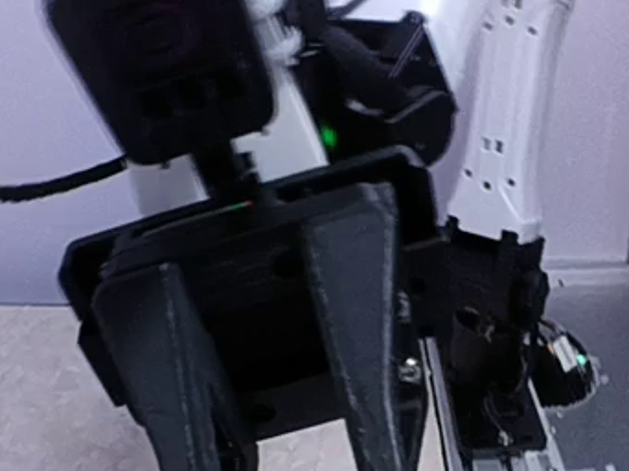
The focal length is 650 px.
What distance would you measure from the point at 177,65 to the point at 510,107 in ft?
1.156

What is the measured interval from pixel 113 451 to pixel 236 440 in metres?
0.383

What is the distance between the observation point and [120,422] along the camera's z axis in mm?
514

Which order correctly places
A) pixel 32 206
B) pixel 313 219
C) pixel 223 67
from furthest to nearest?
pixel 32 206
pixel 313 219
pixel 223 67

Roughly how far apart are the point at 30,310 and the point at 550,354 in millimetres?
551

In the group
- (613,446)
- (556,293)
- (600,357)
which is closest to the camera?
(613,446)

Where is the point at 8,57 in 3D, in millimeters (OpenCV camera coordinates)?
(-341, -201, 654)

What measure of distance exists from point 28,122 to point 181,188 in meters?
0.611

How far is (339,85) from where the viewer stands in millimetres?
249

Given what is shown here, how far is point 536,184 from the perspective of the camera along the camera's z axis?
0.451 metres

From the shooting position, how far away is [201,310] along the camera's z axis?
153 mm

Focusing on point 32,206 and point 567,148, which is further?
point 32,206

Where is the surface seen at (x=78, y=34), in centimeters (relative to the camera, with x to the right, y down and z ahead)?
(-4.1, -3.5, 10.4)

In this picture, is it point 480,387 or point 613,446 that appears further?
point 480,387

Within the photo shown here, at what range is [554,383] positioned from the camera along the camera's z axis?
53.2 centimetres

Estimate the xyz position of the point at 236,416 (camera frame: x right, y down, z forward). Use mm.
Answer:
(-19, 45, 157)

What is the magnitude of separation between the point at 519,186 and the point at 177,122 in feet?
1.162

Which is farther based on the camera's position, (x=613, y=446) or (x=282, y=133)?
(x=613, y=446)

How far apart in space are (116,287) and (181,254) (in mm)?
16

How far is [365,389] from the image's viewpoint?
11.7 cm

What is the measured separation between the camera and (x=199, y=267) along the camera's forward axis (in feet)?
0.483

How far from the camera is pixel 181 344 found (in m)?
0.129

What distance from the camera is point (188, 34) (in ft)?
0.364
